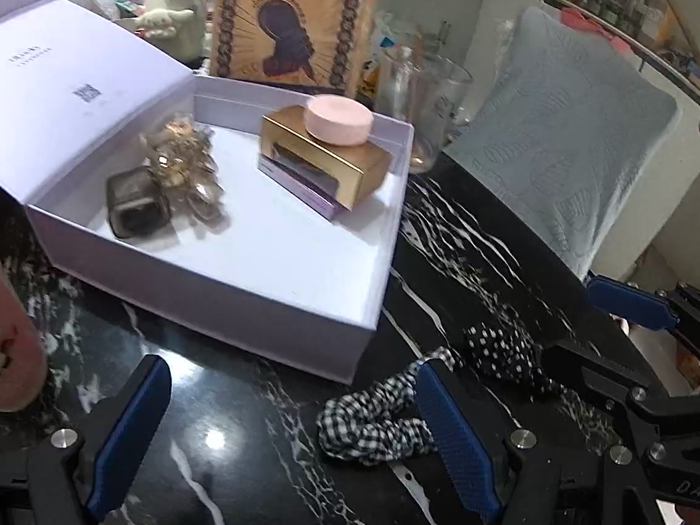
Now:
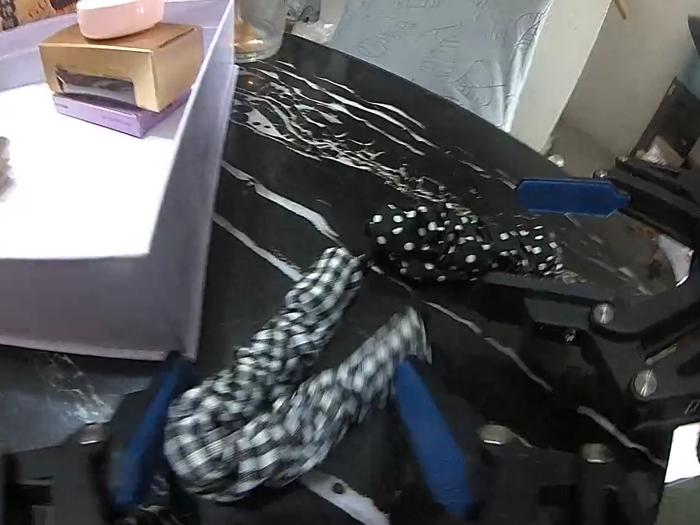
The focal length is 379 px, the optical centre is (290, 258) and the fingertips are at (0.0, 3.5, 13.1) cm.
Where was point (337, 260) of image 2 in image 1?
[444, 355]
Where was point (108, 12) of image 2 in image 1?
[333, 125]
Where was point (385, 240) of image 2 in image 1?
[473, 345]
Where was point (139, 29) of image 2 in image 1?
[350, 144]
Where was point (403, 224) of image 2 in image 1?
[487, 338]
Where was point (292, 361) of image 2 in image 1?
[400, 401]
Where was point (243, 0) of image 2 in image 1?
[417, 124]
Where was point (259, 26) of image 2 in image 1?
[423, 147]
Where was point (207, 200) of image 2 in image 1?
[380, 292]
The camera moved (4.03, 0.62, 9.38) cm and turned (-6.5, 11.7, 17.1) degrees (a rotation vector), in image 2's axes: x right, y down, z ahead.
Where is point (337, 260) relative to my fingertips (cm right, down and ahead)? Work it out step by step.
Same point in image 1: (444, 355)
Lens distortion: too large to triangulate
Estimated depth: about 13.5 cm
Right of the camera = (x - centre x) * depth / focal length = (337 - 290) * 13.5 / 379 = 1.7 cm
Down from the camera = (y - centre y) * depth / focal length = (260 - 258) * 13.5 / 379 = 0.1 cm
Offset = (right, down, depth) - fingertips = (1.7, 0.1, 13.5) - (0.0, 3.5, 13.1) = (1.7, -3.4, 0.4) cm
Is that point where the fingertips would close? no
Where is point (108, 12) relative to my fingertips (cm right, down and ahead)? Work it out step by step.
Same point in image 1: (333, 125)
Lens distortion: too large to triangulate
Estimated depth: about 14.4 cm
Right of the camera: about -9.1 cm
Down from the camera: about -12.4 cm
Offset = (right, down, depth) - fingertips = (-9.1, -12.4, 14.4) - (0.0, 3.5, 13.1) = (-9.1, -15.9, 1.3) cm
Is that point where the fingertips would close? no
